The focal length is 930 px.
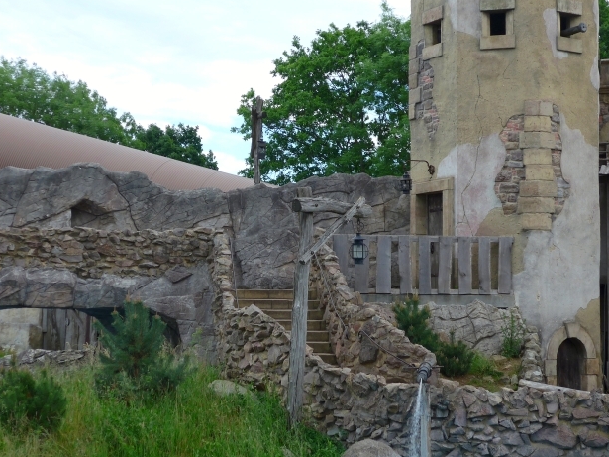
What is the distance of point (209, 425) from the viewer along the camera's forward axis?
36.6 feet

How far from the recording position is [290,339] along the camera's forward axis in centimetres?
1247

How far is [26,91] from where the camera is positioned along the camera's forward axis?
1650 inches

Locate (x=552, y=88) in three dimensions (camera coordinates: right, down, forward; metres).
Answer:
(4.54, -2.56, 17.10)

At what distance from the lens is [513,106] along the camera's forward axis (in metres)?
17.0

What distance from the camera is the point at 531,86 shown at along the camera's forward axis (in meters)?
17.0

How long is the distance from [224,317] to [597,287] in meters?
7.25

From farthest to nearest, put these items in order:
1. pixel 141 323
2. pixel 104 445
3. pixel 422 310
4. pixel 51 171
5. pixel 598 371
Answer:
pixel 51 171, pixel 598 371, pixel 422 310, pixel 141 323, pixel 104 445

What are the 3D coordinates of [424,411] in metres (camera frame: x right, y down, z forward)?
(1.41, 2.15, 10.91)

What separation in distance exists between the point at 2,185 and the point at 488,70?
35.3 ft

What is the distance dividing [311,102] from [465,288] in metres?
14.7

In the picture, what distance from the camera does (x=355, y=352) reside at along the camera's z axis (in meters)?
12.9

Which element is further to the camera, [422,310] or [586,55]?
[586,55]

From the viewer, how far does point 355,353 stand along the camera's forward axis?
507 inches

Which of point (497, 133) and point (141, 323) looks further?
point (497, 133)

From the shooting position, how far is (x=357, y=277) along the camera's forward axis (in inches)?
631

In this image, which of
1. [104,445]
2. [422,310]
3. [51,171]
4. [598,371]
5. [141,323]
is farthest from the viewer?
[51,171]

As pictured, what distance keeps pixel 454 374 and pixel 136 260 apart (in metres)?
6.99

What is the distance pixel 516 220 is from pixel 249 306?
5.65m

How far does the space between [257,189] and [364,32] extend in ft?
43.1

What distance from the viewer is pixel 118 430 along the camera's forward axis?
34.7 ft

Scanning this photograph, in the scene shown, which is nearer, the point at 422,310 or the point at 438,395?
the point at 438,395

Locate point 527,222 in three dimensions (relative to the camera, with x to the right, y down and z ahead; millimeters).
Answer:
(4016, -107, 16783)
